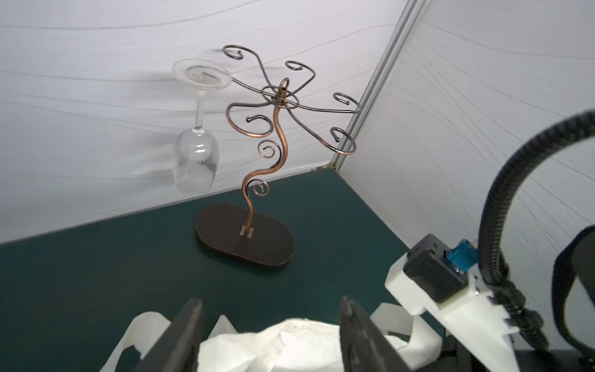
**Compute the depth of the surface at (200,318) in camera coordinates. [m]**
Approximately 0.092m.

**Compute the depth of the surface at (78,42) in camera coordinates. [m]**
Approximately 0.297m.

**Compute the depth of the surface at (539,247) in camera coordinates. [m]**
Approximately 0.560m.

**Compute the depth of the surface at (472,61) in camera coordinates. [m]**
Approximately 0.565m.

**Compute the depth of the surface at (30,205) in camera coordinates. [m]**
Approximately 0.371m.

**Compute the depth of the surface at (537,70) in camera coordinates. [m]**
Approximately 0.498m.

